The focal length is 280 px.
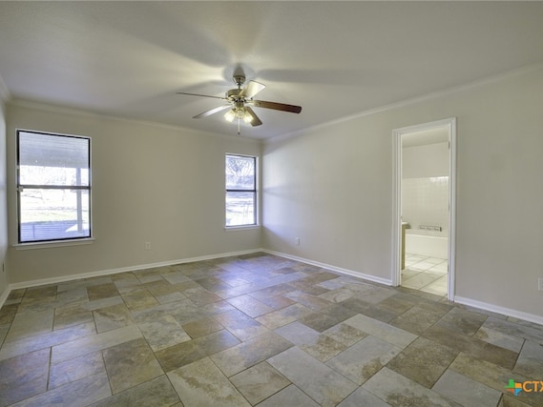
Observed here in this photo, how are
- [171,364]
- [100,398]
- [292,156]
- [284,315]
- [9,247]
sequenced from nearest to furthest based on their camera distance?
[100,398]
[171,364]
[284,315]
[9,247]
[292,156]

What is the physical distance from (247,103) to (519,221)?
304cm

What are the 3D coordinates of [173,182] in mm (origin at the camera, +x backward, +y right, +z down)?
(-5033, -1729, -370)

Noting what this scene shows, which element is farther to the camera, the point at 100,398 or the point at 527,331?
the point at 527,331

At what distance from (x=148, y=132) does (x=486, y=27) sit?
4.55m

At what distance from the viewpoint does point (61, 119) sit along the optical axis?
4.09 metres

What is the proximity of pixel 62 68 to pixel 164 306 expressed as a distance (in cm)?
264

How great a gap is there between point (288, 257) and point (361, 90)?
131 inches

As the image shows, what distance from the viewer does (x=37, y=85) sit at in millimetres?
3243

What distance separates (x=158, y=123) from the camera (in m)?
4.79

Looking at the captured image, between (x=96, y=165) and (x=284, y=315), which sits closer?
(x=284, y=315)

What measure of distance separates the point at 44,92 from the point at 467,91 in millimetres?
4938

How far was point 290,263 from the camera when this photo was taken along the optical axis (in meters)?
5.08

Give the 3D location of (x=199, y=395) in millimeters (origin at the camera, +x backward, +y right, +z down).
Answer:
(-1830, -459, 1238)

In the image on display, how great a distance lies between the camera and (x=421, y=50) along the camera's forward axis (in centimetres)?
239

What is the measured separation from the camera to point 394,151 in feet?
12.3

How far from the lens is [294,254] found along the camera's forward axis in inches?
212

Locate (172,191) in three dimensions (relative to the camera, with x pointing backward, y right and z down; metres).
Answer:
(-5.03, -1.74, -0.22)

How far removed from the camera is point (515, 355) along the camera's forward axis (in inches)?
84.9

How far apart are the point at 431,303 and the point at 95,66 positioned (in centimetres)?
434

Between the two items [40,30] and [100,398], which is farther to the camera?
[40,30]

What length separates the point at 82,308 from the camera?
10.4ft

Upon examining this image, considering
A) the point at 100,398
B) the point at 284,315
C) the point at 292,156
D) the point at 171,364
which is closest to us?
the point at 100,398
